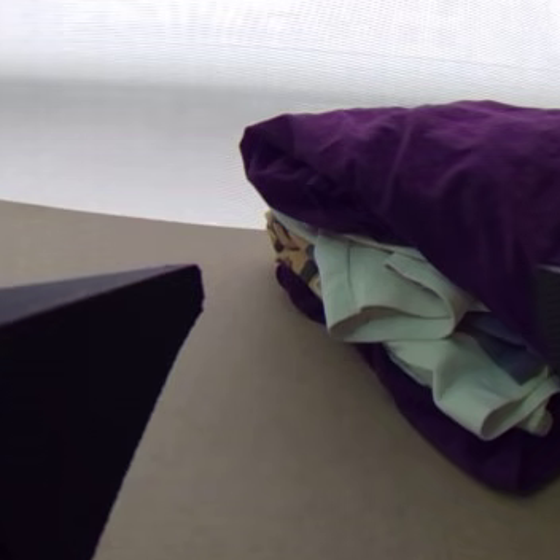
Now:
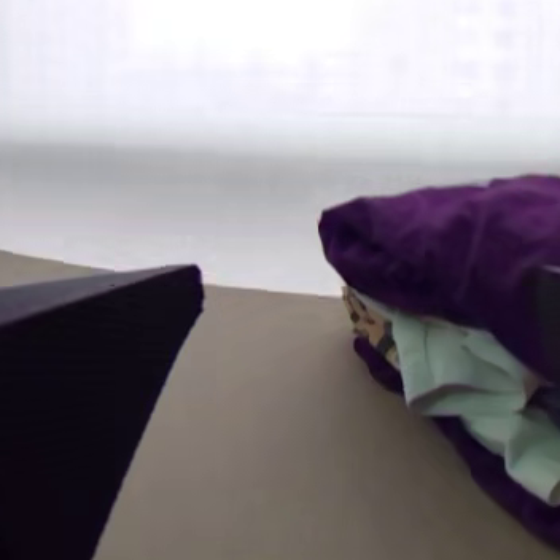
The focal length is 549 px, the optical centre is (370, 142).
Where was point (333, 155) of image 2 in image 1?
[265, 86]
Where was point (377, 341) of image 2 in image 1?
[300, 268]
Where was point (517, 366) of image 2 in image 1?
[446, 287]
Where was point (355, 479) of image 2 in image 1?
[272, 408]
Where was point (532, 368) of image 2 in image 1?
[461, 289]
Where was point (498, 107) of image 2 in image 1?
[436, 42]
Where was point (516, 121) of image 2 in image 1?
[454, 58]
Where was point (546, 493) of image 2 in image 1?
[477, 427]
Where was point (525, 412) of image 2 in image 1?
[454, 338]
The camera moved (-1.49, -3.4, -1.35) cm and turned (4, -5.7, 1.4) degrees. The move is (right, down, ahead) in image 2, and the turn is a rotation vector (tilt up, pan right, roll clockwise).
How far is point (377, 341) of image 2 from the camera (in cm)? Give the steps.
In image 1: (300, 268)
Lens distortion: too large to triangulate
Estimated depth: about 42.2 cm
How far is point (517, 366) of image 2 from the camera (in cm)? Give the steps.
In image 1: (446, 287)
Lens distortion: too large to triangulate
Estimated depth: about 28.2 cm
